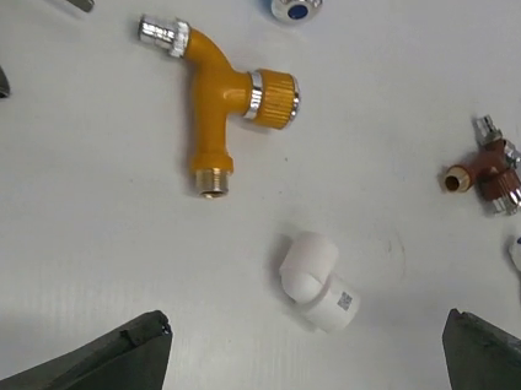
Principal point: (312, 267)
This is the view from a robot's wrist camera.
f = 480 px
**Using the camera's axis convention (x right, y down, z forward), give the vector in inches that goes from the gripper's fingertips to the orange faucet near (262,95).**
-1.2, -5.1, 6.4

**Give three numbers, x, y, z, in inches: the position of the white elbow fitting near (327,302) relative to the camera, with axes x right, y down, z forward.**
0.4, 0.9, 12.6

